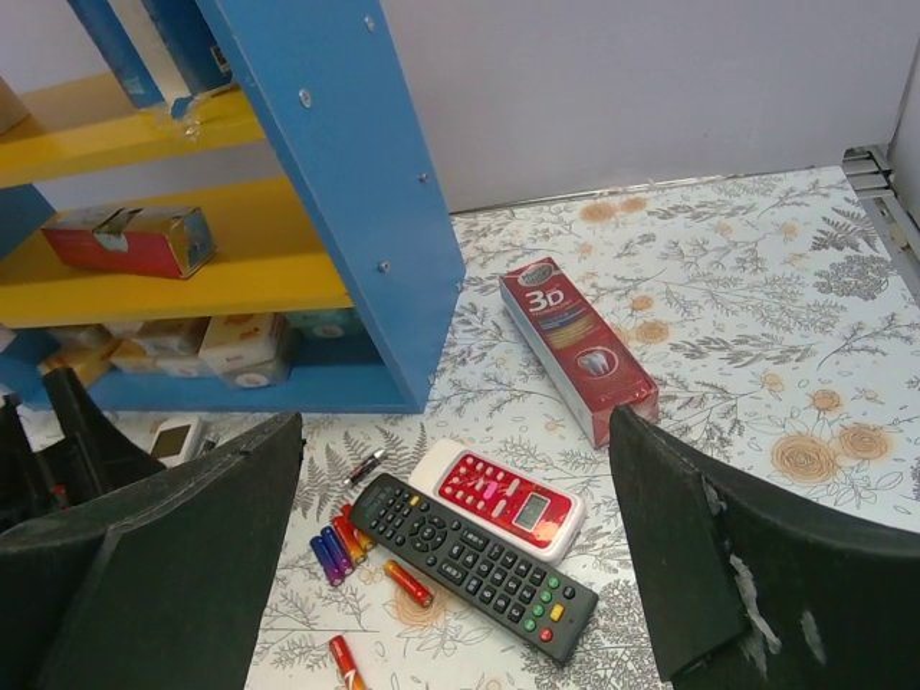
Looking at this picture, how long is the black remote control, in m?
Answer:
approx. 0.182 m
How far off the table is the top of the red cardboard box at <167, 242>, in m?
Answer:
approx. 0.188 m
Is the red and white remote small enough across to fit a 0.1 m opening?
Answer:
yes
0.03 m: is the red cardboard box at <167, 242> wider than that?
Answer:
yes
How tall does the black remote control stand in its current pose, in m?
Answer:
approx. 0.026 m
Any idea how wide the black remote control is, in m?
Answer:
approx. 0.044 m
